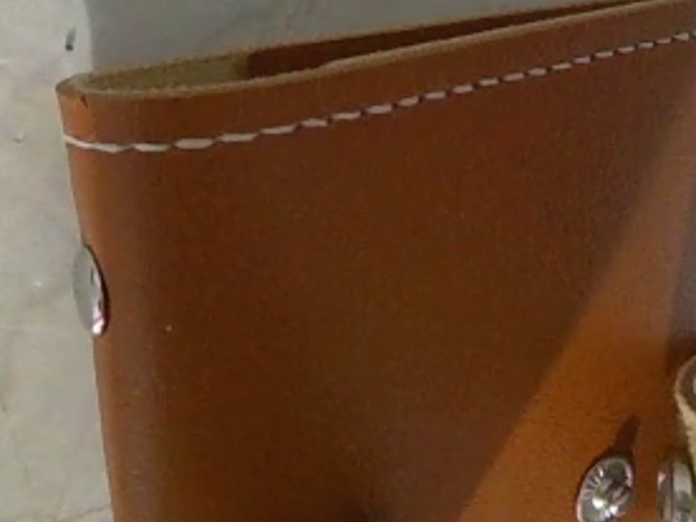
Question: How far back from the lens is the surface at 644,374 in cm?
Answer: 10.9 centimeters

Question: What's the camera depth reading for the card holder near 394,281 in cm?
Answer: 8.3 centimeters

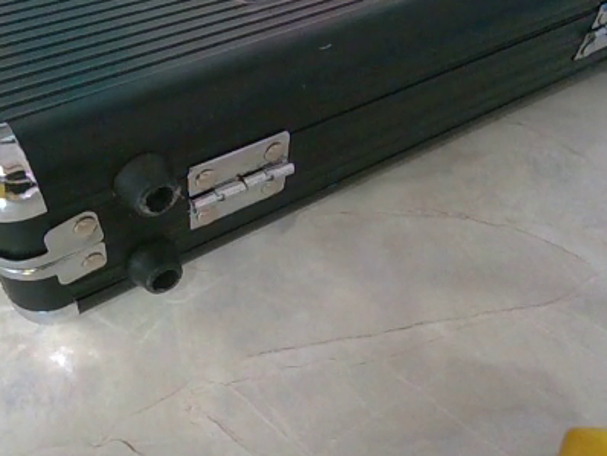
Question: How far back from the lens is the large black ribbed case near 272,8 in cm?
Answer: 16.6 centimeters

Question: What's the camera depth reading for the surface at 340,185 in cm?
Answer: 21.1 centimeters

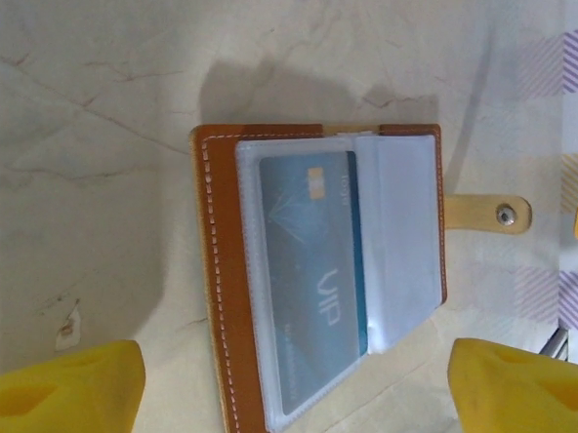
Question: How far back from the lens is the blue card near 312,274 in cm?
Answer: 13.5 centimeters

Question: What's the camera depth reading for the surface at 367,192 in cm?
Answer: 15.8 centimeters

